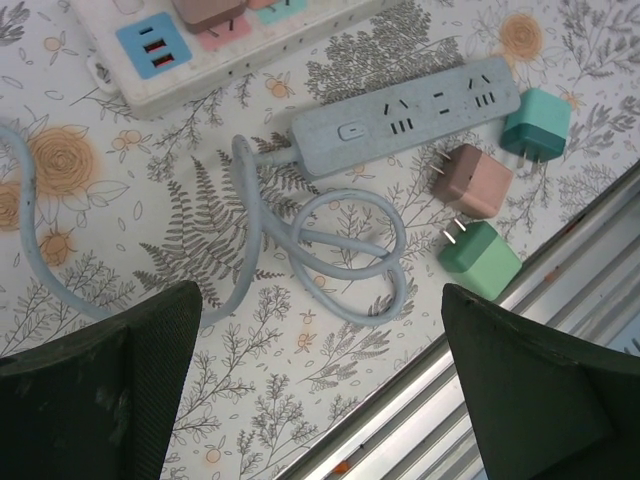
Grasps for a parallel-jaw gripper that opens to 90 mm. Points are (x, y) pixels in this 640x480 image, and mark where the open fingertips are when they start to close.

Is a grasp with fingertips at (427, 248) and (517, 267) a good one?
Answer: Yes

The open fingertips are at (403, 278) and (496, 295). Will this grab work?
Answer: No

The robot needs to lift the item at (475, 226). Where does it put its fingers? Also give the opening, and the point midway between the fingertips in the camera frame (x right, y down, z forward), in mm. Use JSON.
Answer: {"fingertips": [[437, 290], [499, 227]], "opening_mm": 73, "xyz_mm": [117, 13, 298]}

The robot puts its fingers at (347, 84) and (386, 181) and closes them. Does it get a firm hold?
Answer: Yes

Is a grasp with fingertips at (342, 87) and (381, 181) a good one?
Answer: Yes

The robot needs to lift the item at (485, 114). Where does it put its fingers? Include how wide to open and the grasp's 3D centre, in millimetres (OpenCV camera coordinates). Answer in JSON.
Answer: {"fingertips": [[370, 85], [401, 169]], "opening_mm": 66, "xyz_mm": [52, -84, 290]}

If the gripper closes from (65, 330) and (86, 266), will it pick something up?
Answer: Yes

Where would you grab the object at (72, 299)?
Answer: [[59, 321], [89, 278]]

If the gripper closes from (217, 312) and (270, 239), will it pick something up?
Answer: No

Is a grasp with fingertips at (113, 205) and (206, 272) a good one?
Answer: No

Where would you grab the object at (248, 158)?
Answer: [[223, 236], [276, 245]]

